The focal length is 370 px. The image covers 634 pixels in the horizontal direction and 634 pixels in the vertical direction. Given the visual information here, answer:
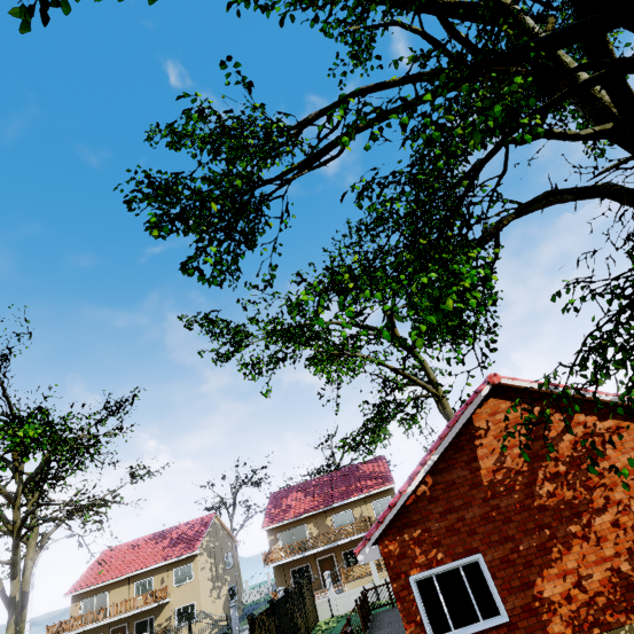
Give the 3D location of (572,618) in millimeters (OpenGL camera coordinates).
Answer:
(6118, -7156, -9145)

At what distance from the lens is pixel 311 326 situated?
83.5ft

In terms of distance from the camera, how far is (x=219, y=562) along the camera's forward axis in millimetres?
40890

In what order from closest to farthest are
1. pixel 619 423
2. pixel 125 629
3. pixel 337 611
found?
pixel 619 423, pixel 337 611, pixel 125 629

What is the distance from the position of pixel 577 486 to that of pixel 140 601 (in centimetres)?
4148

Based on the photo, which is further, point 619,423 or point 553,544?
point 619,423

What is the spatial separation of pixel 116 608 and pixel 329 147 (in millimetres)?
43069

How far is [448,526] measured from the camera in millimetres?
10385

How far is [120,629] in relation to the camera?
35.6 meters

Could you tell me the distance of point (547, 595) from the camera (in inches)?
370

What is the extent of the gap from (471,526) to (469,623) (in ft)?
6.80

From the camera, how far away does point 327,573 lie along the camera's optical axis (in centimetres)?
2566

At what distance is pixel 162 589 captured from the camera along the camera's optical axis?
35340 mm

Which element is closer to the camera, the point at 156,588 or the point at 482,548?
the point at 482,548

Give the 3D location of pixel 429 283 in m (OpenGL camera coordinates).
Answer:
(2.31, 0.71, -7.49)

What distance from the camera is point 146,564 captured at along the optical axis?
37.3m

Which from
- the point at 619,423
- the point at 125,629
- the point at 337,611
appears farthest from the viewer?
the point at 125,629

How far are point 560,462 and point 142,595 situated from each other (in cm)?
3798

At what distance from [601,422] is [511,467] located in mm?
2944

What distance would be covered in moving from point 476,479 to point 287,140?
497 inches

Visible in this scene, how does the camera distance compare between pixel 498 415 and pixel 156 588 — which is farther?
pixel 156 588

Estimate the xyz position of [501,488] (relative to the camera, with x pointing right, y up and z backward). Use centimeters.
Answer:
(518, -477, -1053)

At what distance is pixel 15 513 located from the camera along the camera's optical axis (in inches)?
1075
